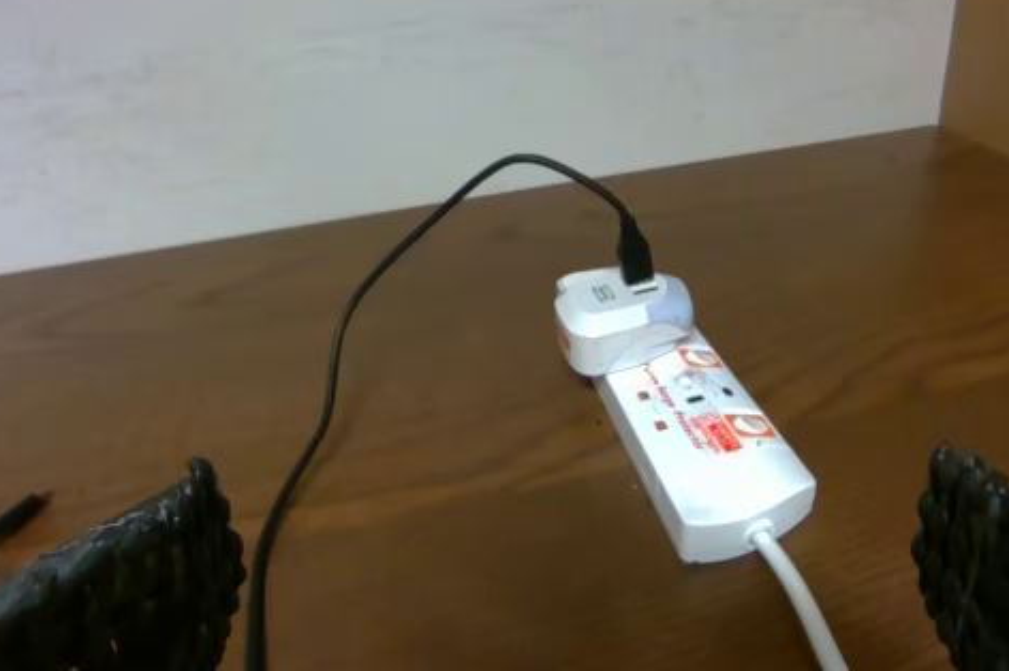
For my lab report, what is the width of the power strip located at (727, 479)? 0.063 m
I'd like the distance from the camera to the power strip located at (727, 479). 0.285 m
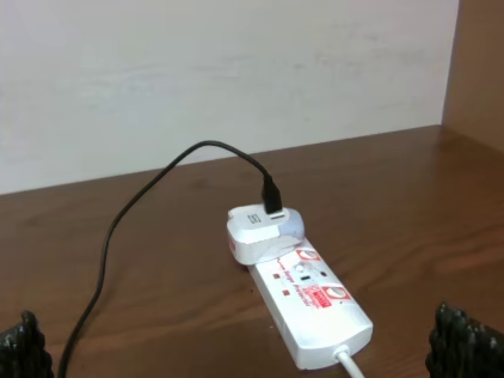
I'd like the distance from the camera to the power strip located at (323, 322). 0.286 m
